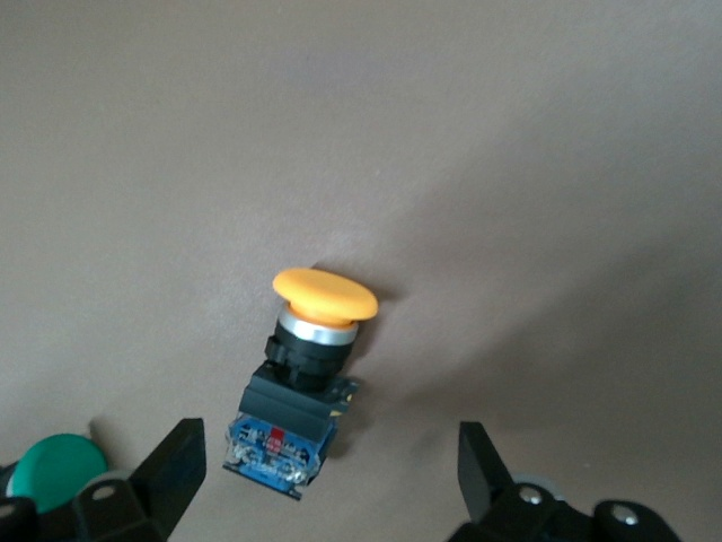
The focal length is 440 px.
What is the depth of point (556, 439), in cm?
16.7
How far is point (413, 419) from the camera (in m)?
0.177
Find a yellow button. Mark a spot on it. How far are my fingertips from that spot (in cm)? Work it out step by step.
Where the fingertips would meet: pixel (335, 431), depth ≈ 16.4 cm
Yellow button: pixel (324, 298), depth ≈ 15.0 cm
Forward = object depth - fingertip depth = 15.0 - 16.4 = -1.4 cm
Right of the fingertips ≈ -0.3 cm
Down from the fingertips ≈ -5.1 cm
Straight-line distance = √(forward² + right² + down²) = √((-1.4)² + (-0.3)² + (-5.1)²) = 5.3 cm
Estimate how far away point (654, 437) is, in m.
0.160
